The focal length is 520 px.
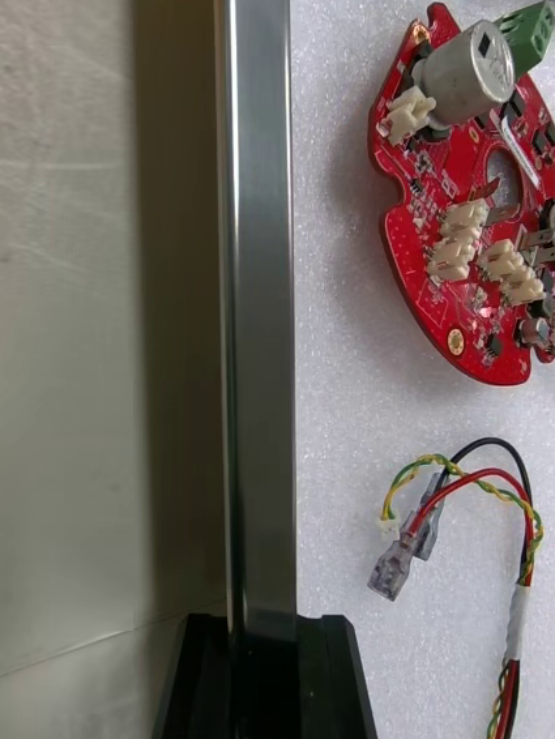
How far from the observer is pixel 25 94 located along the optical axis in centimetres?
8.9

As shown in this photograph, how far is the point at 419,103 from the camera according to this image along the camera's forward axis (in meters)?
0.131

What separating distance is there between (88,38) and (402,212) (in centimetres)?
8.3

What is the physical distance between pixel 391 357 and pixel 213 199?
0.223 feet

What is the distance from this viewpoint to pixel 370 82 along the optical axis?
5.43 inches

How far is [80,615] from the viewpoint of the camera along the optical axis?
0.101 m

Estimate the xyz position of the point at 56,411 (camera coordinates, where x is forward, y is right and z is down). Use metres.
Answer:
(0.096, -0.042, 0.008)

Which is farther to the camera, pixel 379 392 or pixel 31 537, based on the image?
pixel 379 392

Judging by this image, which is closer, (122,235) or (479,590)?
(122,235)

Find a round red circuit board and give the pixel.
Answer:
[469,225]

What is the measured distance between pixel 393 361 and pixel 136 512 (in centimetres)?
8.2

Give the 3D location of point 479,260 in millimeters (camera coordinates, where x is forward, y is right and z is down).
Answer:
(153, 60, -32)

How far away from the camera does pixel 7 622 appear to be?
0.094 meters

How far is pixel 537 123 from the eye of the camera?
0.170 metres

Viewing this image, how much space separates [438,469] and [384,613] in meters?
0.046

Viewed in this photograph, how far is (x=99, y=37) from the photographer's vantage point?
9.4cm

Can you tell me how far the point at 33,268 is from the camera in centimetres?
9.2

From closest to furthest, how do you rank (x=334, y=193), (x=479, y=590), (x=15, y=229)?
(x=15, y=229), (x=334, y=193), (x=479, y=590)
